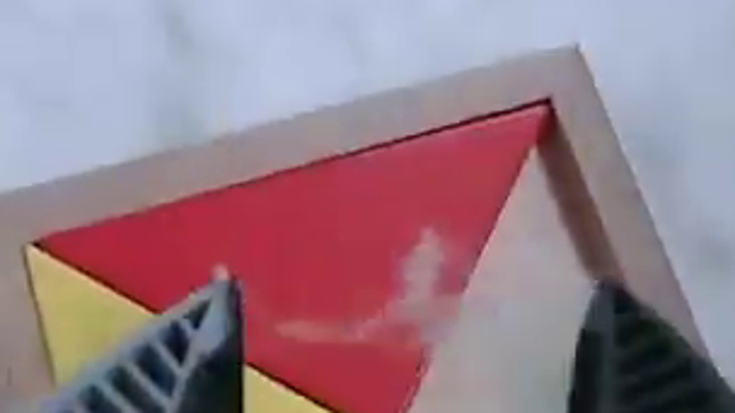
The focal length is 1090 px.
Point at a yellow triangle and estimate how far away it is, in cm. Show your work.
Position in the image: (80, 312)
Edges: (38, 317), (120, 297)
Apparent size = sqrt((120 - 38)^2 + (317 - 297)^2) = 84 px
True size: about 1.3 cm
Depth = focal length * true size / apparent size = 1090 * 1.3 / 84 = 16.9 cm
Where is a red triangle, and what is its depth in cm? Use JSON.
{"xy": [349, 252], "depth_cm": 18.1}
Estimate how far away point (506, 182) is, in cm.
18.9
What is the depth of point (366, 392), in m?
0.174
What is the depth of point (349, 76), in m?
0.203
